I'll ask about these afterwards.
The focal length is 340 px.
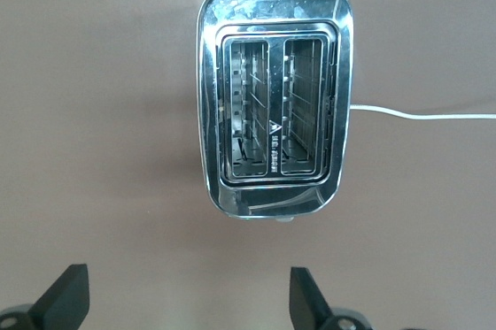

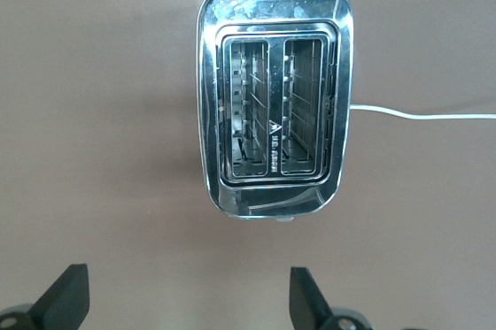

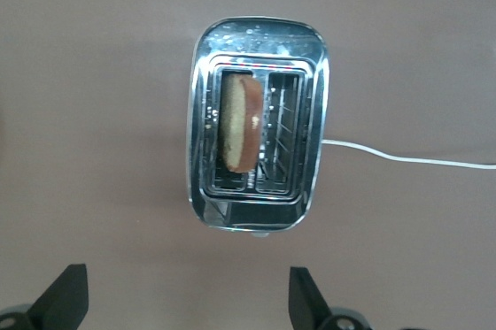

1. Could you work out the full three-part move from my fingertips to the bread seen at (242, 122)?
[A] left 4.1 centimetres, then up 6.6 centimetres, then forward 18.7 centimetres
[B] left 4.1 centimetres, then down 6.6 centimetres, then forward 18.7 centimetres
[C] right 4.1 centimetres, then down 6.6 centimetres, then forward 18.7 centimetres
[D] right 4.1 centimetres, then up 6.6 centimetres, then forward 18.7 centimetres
D
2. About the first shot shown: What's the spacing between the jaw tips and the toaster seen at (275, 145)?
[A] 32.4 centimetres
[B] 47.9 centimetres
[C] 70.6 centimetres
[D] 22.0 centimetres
D
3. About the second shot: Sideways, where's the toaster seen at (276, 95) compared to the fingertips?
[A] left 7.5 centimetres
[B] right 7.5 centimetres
B
